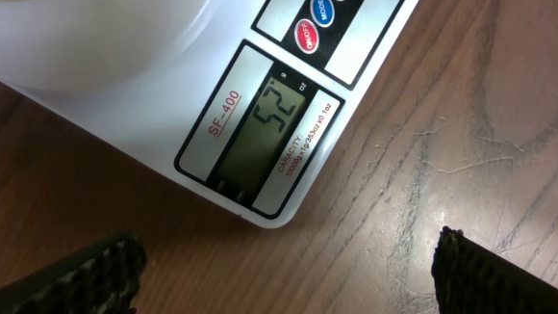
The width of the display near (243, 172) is 2.0 cm.
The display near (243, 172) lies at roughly 14.9 cm from the camera.
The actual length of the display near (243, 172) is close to 5.3 cm.
